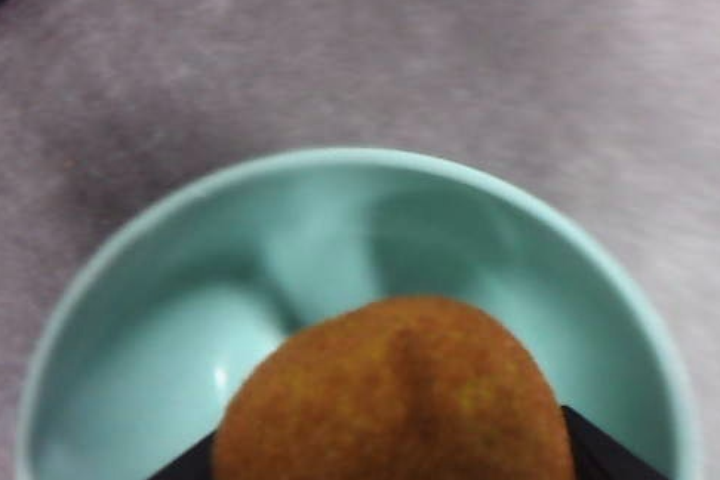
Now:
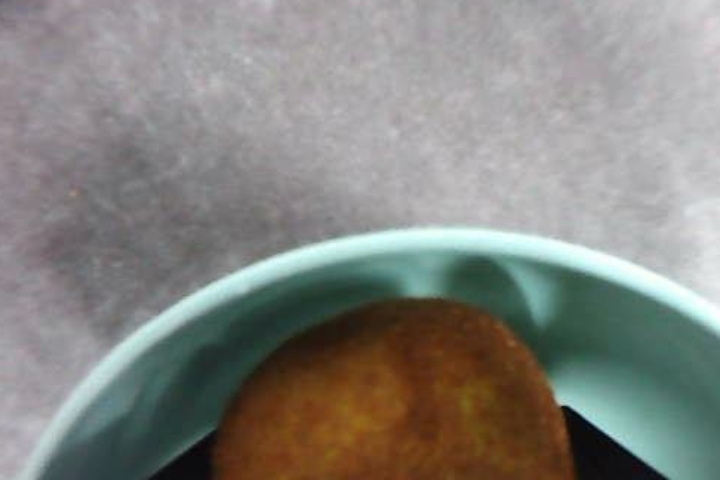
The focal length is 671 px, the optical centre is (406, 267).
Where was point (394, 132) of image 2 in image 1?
[328, 108]
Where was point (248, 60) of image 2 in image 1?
[208, 52]
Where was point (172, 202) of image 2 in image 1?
[149, 169]
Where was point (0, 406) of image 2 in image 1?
[8, 344]
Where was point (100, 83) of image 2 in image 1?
[88, 73]
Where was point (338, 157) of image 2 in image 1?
[283, 130]
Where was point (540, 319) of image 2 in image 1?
[448, 255]
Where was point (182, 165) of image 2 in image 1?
[158, 138]
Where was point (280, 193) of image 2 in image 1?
[237, 160]
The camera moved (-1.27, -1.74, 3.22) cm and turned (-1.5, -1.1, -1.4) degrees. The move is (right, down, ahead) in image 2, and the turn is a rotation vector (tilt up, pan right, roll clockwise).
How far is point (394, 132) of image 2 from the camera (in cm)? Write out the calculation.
In image 1: (328, 108)
Lens distortion: small
Without the rotation = (328, 108) rotated by (1.5, 1.1, 1.4) degrees = (345, 88)
Disparity in x = 345 − 394 = -49 px
Pixels from centre = 345 − 406 = -61 px
Depth = (focal length × move right − pixels from centre × move ahead) ÷ disparity = (671 × (-1.27) − (-61) × 3.22) ÷ (-49) = (-852.17 − (-196.42)) ÷ (-49) = -655.75 ÷ (-49) = 13.4 cm
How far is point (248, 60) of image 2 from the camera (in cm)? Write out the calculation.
In image 1: (208, 52)
Lens distortion: small
Without the rotation = (208, 52) rotated by (1.5, 1.1, 1.4) degrees = (226, 29)
Disparity in y = 29 − 60 = -31 px
Pixels from centre = 29 − 267 = -238 px
Depth = (focal length × move down − pixels from centre × move ahead) ÷ disparity = (671 × (-1.74) − (-238) × 3.22) ÷ (-31) = (-1167.54 − (-766.36)) ÷ (-31) = -401.18 ÷ (-31) = 12.9 cm
